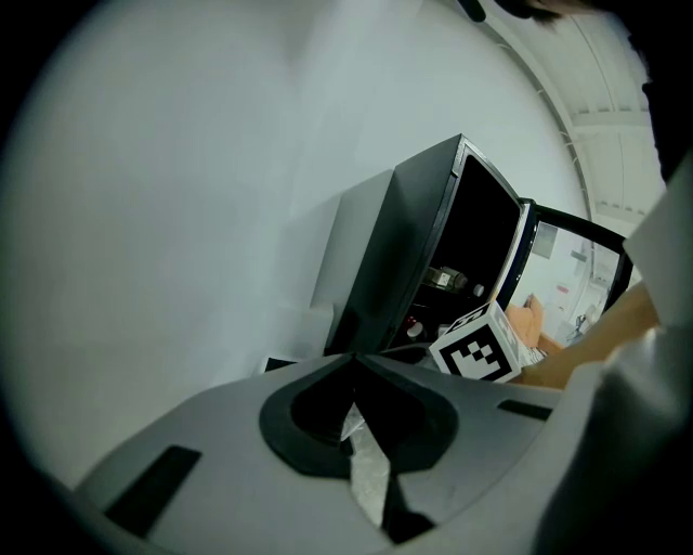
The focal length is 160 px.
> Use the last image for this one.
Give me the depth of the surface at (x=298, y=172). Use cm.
47.4 cm or so.
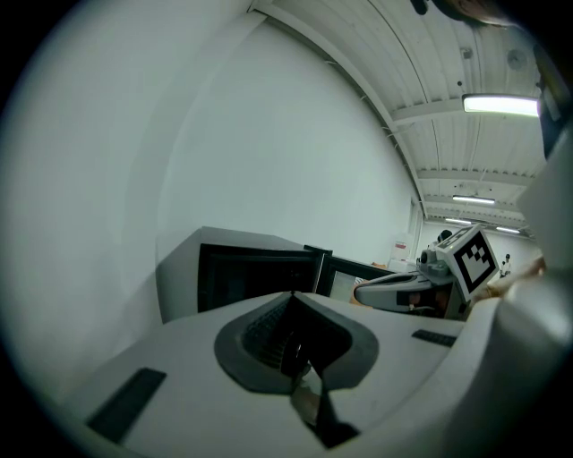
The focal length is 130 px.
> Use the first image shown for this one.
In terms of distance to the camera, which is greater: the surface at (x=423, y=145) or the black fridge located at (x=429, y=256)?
The farther one is the surface at (x=423, y=145).
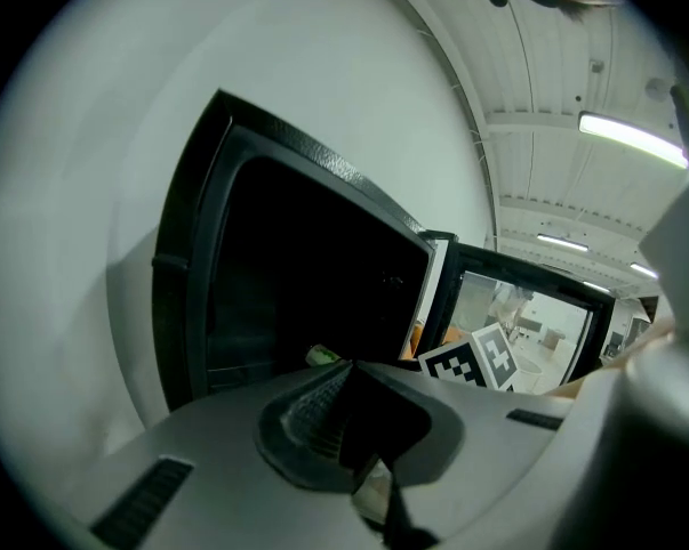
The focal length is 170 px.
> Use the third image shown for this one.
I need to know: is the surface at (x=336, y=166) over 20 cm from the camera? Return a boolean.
false
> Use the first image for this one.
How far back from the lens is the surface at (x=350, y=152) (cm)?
Around 49.5 cm.
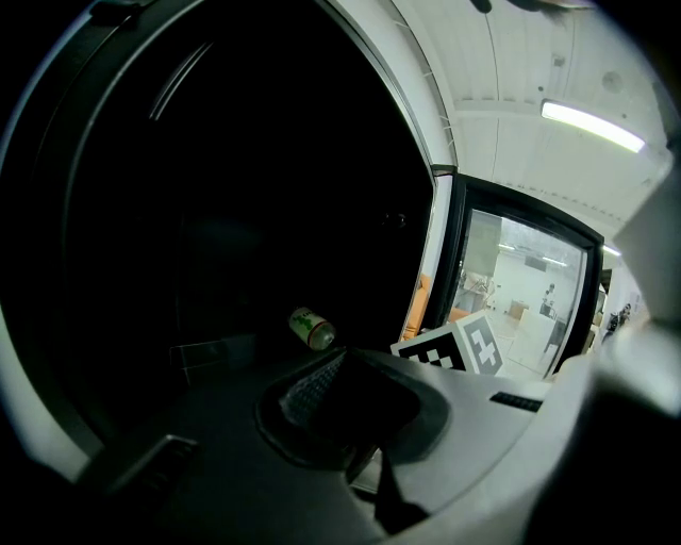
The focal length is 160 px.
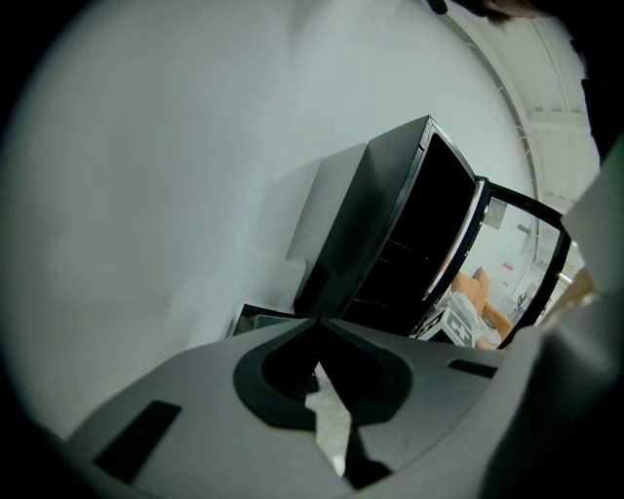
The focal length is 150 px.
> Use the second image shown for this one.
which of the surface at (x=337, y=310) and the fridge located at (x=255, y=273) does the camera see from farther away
It would be the fridge located at (x=255, y=273).
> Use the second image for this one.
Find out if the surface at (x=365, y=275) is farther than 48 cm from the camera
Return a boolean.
false
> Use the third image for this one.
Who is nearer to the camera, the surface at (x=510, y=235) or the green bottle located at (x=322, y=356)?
The green bottle located at (x=322, y=356) is nearer the lens.
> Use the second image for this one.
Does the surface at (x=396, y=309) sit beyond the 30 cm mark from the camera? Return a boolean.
false
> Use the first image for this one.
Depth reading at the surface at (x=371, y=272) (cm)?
About 58.2 cm.
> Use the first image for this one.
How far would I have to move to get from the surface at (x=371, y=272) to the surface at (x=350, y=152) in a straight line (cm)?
Best guess: 43.7 cm.
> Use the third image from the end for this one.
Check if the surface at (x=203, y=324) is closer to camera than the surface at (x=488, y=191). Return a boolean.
true
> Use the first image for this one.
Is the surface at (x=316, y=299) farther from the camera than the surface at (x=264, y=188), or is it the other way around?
the surface at (x=316, y=299)
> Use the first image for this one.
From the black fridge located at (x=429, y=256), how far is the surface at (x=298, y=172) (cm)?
Somewhere around 47.5 cm.
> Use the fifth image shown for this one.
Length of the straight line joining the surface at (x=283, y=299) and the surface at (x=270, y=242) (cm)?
They're about 31.8 cm apart.
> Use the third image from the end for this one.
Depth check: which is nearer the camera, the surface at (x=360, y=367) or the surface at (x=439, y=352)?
The surface at (x=360, y=367) is closest.
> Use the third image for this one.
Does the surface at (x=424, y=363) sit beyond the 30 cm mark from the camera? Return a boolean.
false
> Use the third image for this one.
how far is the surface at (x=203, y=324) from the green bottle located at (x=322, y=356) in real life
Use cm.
That's roughly 34.1 cm.
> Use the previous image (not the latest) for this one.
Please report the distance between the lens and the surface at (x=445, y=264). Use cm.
Approximately 23.0 cm.
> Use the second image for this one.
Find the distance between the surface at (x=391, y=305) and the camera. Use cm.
It's 13.6 cm away.
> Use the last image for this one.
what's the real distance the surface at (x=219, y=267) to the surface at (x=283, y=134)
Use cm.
Straight line: 43.4 cm.
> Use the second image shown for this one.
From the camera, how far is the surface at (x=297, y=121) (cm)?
It's about 72.9 cm away.
